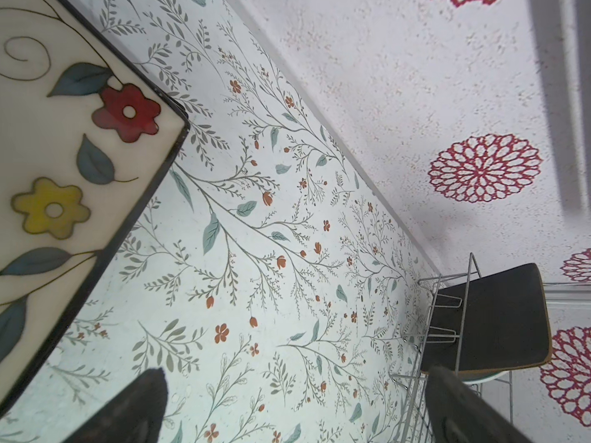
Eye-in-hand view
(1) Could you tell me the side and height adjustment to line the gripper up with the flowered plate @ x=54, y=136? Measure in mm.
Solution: left 147, up 55
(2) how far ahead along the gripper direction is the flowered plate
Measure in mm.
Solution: 118
